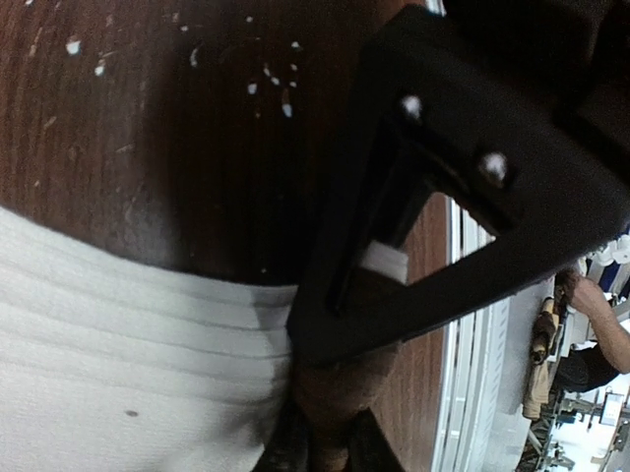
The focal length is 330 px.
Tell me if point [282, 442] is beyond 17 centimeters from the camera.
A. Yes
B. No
B
